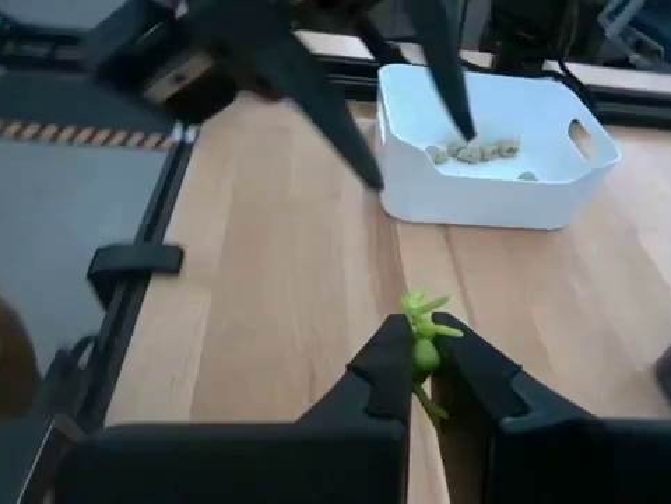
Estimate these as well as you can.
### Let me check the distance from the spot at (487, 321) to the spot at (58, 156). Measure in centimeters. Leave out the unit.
190.0

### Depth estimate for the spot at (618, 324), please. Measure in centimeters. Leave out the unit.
33.7

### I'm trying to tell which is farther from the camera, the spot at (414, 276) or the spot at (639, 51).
spot at (639, 51)

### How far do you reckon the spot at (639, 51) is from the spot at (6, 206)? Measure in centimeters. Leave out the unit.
272.3

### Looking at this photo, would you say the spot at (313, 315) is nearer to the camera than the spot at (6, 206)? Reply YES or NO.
YES

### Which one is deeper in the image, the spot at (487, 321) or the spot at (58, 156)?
spot at (58, 156)

